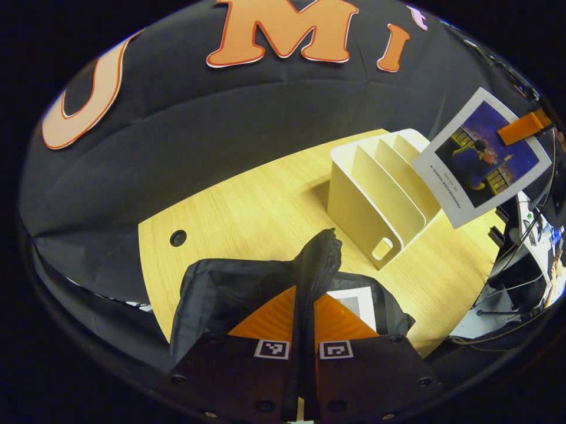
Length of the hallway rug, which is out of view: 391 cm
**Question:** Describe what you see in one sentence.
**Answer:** A gripper holds something black above a light wooden table with a cream divided organizer on it, in front of a black cloth with large orange letters.

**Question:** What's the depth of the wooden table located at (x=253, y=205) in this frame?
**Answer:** 0.513 m

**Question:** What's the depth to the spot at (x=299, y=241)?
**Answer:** 0.434 m

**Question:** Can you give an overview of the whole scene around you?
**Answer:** Your gripper, with orange fingers and black-and-white square tags, is closed on black material over a light wood table. A cream organizer with several slots stands on the table, and a printed picture held by an orange clip is to its right. Behind the table hangs a dark cloth decorated with large orange letters, with some cables and clutter at the right edge.

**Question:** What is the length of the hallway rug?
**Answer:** The hallway rug is 391 cm long.

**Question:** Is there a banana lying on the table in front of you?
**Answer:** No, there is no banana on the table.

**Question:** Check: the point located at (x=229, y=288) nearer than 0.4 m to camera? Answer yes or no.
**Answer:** yes

